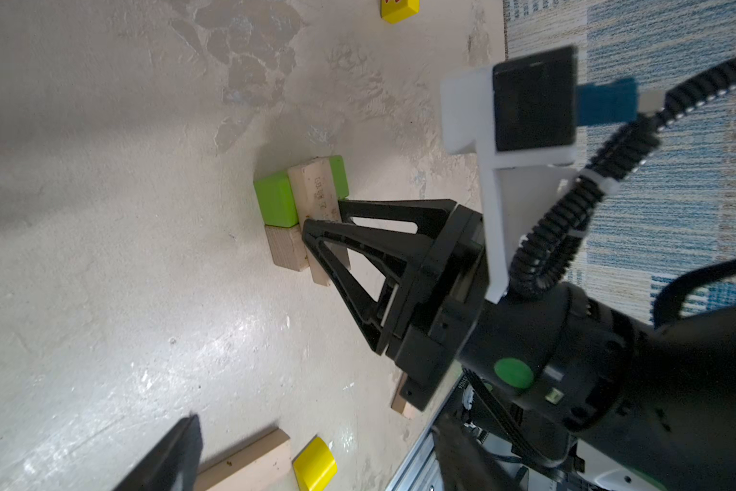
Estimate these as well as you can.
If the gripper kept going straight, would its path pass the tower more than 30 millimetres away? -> no
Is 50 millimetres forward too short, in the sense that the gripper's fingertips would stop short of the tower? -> yes
